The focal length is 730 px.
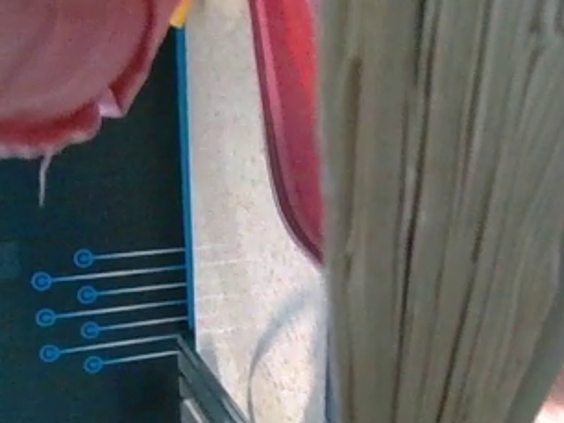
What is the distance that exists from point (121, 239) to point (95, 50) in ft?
1.772

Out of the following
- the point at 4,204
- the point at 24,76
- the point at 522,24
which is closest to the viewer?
the point at 522,24

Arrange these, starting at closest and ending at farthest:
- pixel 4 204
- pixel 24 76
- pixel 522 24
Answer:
pixel 522 24
pixel 24 76
pixel 4 204

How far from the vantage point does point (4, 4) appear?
0.597ft

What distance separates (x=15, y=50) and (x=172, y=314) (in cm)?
59.5

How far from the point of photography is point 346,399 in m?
0.060

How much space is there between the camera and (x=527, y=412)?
6.1 centimetres

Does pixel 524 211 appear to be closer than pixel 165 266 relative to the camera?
Yes

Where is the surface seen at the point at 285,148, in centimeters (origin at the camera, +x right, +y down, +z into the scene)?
(0.2, -2.4, 29.5)

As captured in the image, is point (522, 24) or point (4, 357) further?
point (4, 357)

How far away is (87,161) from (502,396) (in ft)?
2.227

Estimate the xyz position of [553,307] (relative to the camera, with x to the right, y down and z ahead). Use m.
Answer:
(0.023, 0.008, 0.059)

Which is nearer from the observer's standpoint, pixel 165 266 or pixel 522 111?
pixel 522 111

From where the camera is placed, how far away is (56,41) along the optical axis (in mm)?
196

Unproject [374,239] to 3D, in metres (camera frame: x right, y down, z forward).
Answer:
(0.007, 0.002, 0.057)

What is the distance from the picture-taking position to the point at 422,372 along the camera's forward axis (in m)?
0.059

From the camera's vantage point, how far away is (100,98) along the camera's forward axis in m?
0.217

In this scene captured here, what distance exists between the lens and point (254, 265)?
518 mm

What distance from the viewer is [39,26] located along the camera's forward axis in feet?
0.627

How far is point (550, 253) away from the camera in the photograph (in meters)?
0.058

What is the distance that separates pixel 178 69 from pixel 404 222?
0.656 m
